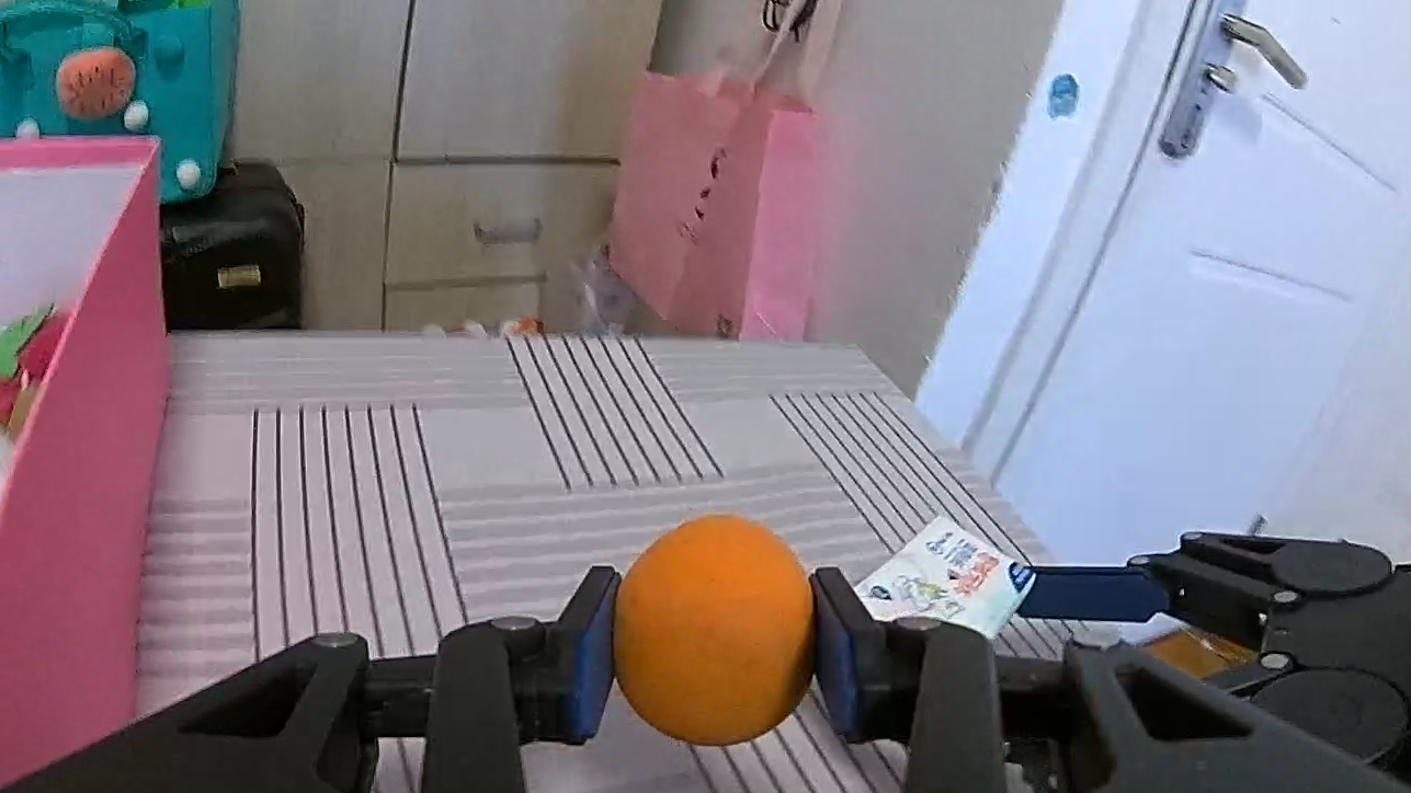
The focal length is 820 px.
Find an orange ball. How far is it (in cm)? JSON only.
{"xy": [712, 627], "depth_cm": 13.1}
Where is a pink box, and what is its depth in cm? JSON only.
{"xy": [60, 696], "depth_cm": 11.9}
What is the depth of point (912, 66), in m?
0.670
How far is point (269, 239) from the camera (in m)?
0.749
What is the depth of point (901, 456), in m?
0.414
